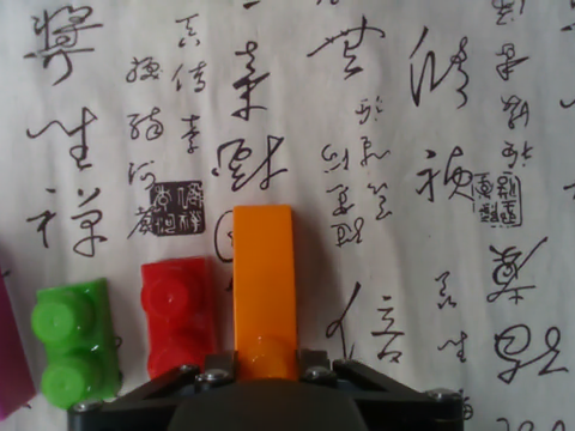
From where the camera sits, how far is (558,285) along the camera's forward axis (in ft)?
1.03

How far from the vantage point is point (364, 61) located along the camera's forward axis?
1.017ft

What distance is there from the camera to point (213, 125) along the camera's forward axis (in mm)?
306

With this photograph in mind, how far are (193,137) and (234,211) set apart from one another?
0.06m

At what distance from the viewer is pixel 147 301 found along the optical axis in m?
0.25

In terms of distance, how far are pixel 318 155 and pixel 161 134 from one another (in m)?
0.09

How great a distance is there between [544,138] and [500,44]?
6.0cm

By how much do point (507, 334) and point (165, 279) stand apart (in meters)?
0.20

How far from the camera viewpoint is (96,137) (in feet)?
0.99

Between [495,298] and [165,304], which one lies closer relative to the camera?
[165,304]

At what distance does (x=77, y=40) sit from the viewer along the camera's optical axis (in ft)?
0.99

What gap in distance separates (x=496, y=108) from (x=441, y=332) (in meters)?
0.13

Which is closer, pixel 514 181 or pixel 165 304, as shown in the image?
pixel 165 304

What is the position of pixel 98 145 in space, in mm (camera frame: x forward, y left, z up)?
(303, 106, 39)

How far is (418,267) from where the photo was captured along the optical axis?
31.1 cm

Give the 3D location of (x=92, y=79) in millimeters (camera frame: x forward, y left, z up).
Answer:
(302, 110, 77)

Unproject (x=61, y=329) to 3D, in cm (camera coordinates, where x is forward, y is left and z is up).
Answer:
(26.3, 11.0, -5.6)

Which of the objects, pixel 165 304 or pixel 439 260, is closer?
pixel 165 304

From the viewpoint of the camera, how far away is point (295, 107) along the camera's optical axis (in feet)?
1.01

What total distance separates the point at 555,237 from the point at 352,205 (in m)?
0.12

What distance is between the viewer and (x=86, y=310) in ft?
0.89
